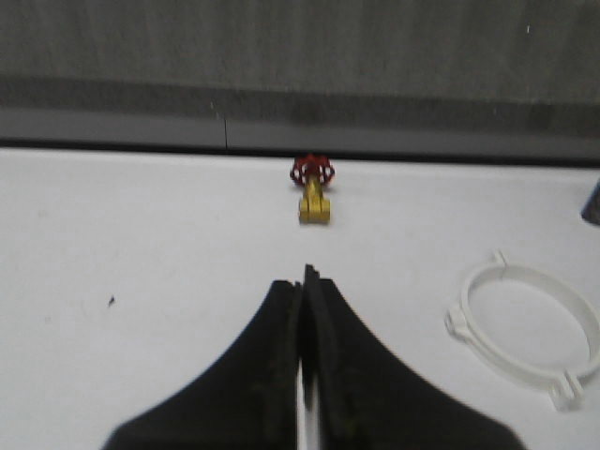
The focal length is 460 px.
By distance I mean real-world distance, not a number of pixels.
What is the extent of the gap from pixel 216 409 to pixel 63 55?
1.838ft

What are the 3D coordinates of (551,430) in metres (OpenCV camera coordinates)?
(0.187, 0.169, 0.344)

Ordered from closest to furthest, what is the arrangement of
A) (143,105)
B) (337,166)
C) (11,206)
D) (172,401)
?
(172,401) < (11,206) < (143,105) < (337,166)

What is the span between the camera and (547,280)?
45.7 cm

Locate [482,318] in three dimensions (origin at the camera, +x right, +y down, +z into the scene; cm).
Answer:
(16.5, 10.4, 42.2)

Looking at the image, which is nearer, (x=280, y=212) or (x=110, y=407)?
(x=110, y=407)

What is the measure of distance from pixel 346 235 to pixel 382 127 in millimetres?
160

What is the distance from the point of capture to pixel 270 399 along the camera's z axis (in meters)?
0.068

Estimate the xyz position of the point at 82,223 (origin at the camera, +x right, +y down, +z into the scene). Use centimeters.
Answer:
(-22.9, 2.0, 48.6)

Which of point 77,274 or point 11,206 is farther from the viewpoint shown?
point 11,206

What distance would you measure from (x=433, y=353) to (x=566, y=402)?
101 mm

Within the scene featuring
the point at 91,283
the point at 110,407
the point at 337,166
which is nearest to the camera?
the point at 110,407

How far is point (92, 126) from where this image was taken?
56.9 cm

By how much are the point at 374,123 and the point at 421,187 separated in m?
0.099

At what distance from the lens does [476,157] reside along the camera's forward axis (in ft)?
2.004

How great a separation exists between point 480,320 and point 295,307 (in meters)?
0.363

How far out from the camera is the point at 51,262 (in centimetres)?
44.3

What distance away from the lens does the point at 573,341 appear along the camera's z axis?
40.7cm

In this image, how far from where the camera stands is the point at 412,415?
0.064 meters

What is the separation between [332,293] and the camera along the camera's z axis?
0.378ft

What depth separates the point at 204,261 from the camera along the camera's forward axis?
456 millimetres

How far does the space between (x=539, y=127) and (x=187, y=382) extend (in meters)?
0.498
